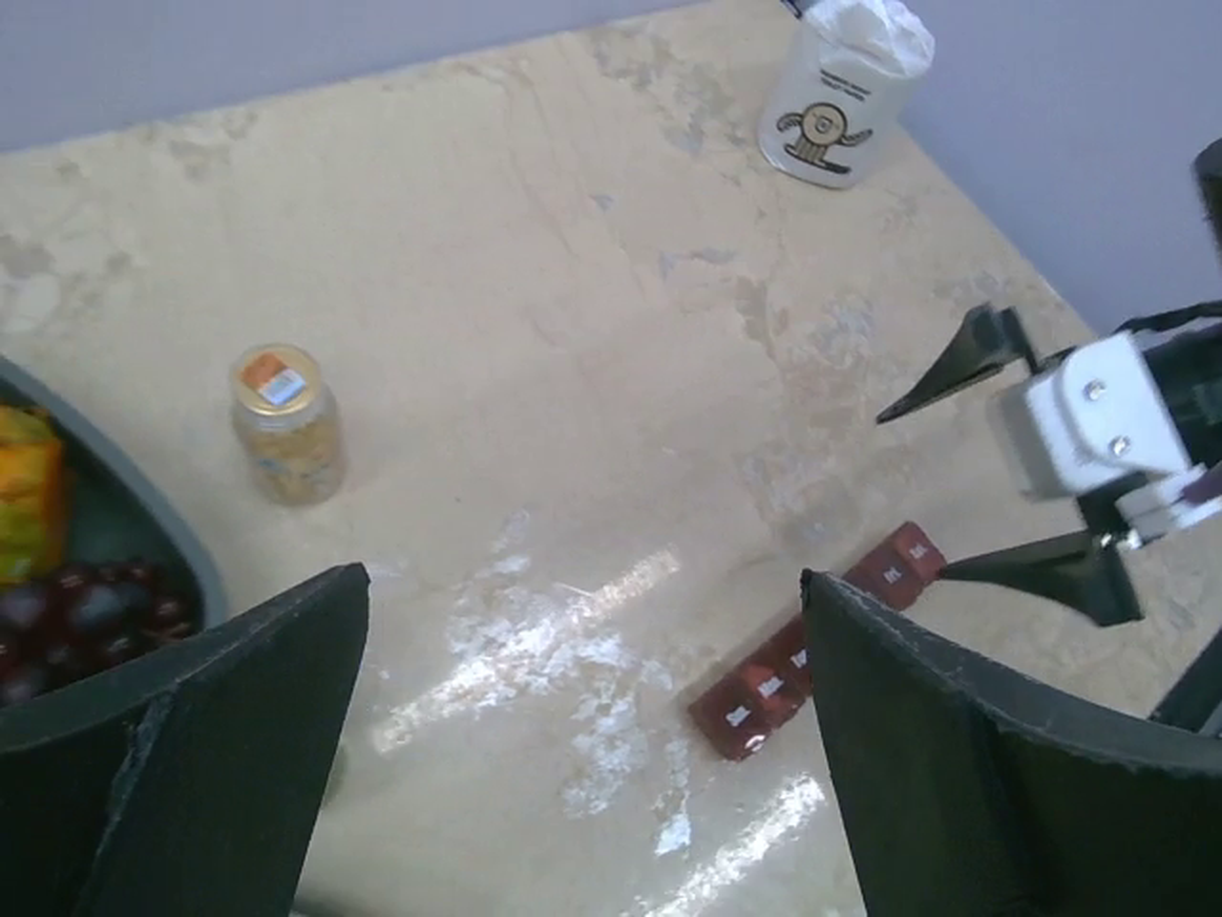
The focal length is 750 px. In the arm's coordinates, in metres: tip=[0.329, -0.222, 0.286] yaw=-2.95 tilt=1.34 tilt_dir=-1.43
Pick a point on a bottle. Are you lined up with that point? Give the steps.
Bottle: pixel (287, 411)
Spot straight below the gripper: (485, 754)
Error right in the image ≈ -0.106 m
Error up in the image ≈ 0.134 m
Image right, in the arm's axes = (cos(yaw), sin(yaw)) = (cos(-2.95), sin(-2.95)) = (-0.982, -0.190)
Image up, in the arm's axes = (-sin(yaw), cos(yaw)) = (0.190, -0.982)
Move = error right · image right + error up · image up = -0.106 · (-0.982, -0.190) + 0.134 · (0.190, -0.982) = (0.130, -0.111) m
Target = tip + move = (0.329, -0.222) + (0.130, -0.111) = (0.459, -0.333) m
Distance to move = √(0.130² + (-0.111)²) = 0.171 m
Lined up (within 0.02 m)? 0.171 ≥ 0.02, so no
